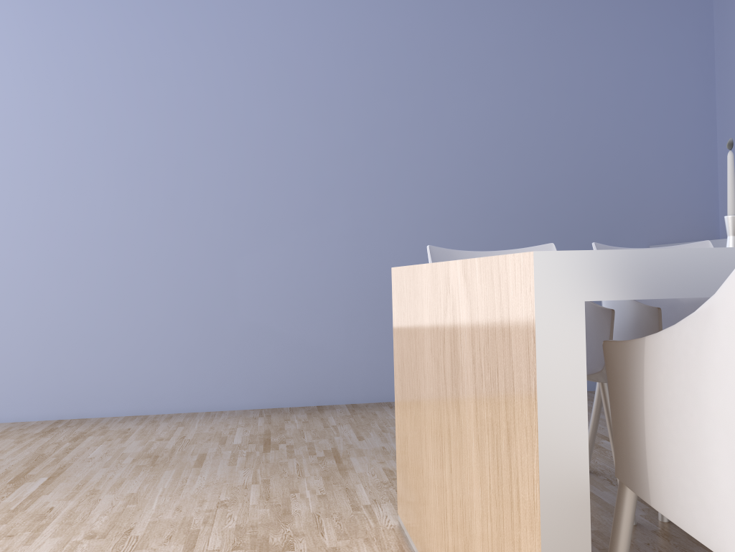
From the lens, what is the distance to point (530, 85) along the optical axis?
3.68 metres

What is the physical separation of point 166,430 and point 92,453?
0.42 meters

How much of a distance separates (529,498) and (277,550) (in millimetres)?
975

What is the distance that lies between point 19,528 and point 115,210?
1880 millimetres

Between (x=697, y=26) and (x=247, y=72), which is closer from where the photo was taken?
(x=247, y=72)

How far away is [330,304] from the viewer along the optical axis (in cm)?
350

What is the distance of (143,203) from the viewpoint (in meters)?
3.36

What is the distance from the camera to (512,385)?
0.91 m

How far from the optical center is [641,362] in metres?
0.87

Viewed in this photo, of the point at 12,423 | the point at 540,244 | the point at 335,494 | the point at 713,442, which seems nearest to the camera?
the point at 713,442

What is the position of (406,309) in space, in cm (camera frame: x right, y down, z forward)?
(10, 8, 162)

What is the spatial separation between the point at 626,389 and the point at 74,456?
2.35 meters

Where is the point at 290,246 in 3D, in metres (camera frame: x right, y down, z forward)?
(-0.42, -0.16, 3.47)

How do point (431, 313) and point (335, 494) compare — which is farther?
point (335, 494)

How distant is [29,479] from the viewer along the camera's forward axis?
2287mm

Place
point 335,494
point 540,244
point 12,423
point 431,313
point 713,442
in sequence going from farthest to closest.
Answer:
point 540,244
point 12,423
point 335,494
point 431,313
point 713,442

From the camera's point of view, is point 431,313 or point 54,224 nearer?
point 431,313

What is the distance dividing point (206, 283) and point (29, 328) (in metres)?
0.91

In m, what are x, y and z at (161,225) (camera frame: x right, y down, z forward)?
(-1.09, -0.27, 3.37)

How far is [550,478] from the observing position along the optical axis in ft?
2.70

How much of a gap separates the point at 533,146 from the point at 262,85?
1572 mm

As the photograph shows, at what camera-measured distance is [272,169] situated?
346 centimetres

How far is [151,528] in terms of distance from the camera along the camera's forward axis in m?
1.79
